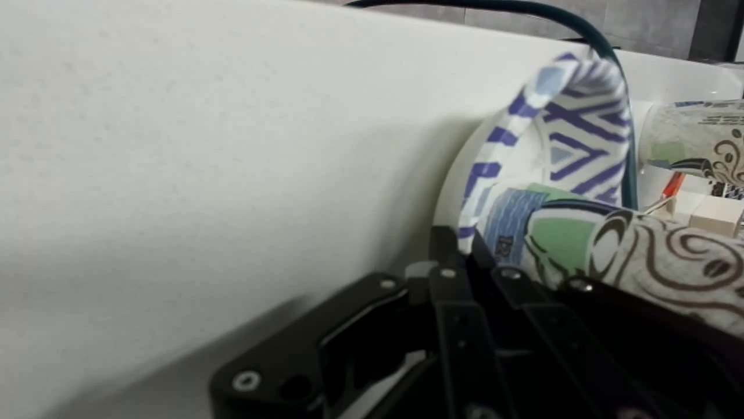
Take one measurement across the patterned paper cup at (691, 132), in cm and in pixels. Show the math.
Actual size: about 6.4 cm
Edge pixels: (691, 102), (691, 173)
Apparent size = 173 - 102 = 71 px
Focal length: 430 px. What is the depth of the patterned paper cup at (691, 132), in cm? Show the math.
Depth = focal length * actual size / apparent size = 430 * 6.4 / 71 = 38.8 cm
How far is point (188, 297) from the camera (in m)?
0.118
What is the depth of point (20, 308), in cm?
9.2
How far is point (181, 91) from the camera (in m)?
0.105
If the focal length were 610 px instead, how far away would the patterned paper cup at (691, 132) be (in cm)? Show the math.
Depth = focal length * actual size / apparent size = 610 * 6.4 / 71 = 55.0 cm
